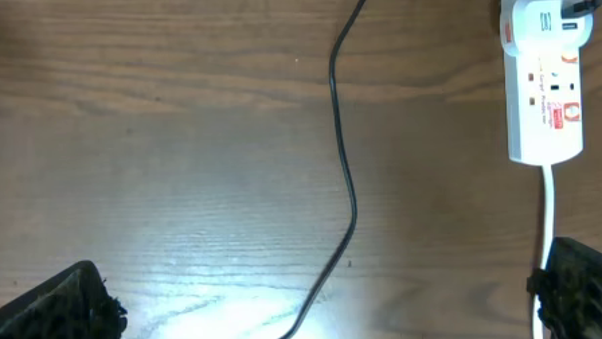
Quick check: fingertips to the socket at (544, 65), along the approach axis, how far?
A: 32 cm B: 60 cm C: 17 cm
A: 32 cm
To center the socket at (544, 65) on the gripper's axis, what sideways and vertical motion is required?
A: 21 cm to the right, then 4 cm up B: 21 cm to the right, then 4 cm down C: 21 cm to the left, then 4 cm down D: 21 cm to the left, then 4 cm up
B: 21 cm to the right, then 4 cm down
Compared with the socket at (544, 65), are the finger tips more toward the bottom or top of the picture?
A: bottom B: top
A: bottom
